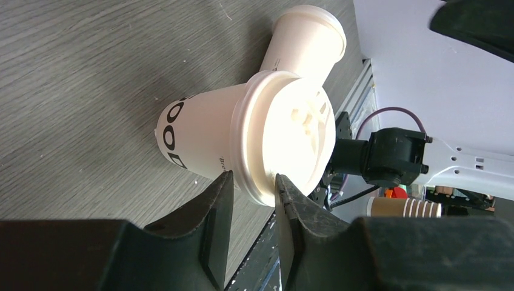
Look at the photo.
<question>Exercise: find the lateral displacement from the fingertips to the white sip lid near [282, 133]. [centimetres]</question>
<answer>right by 1.7 cm</answer>
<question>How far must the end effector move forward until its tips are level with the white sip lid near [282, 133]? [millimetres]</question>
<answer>20 mm</answer>
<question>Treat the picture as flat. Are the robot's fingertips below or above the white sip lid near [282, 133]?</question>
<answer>below</answer>
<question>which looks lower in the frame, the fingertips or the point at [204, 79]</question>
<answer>the fingertips</answer>
